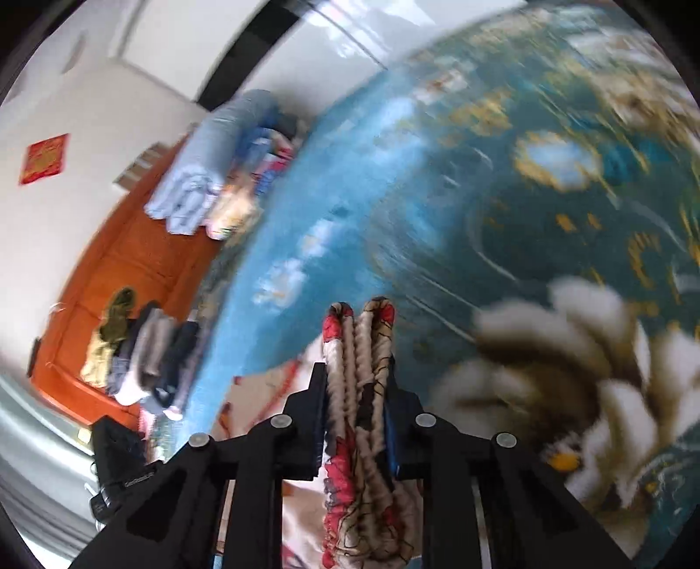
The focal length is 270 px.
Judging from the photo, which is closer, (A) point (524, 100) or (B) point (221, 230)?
(A) point (524, 100)

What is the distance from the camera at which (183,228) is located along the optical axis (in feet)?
3.342

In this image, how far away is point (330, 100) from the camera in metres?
1.293

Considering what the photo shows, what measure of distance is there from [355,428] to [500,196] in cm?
17.5

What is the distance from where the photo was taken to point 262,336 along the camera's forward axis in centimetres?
36.3

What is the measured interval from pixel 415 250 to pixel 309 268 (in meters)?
0.169

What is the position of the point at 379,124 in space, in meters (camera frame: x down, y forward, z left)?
(-0.337, 0.434, -0.059)

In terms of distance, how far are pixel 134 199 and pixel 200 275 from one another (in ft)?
1.763

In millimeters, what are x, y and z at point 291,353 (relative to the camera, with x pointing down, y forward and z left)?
(56, 278, 61)

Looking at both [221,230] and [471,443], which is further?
[221,230]

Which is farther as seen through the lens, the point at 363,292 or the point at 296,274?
the point at 296,274

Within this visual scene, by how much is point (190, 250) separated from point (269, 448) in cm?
125.1

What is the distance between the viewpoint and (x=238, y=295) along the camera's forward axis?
57.1 cm

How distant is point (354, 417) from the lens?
9.3 centimetres

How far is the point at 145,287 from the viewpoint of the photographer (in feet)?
2.928

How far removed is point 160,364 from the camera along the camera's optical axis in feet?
1.552

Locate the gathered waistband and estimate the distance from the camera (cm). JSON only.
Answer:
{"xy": [359, 394], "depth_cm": 10.2}

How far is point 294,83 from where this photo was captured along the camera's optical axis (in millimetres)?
1205
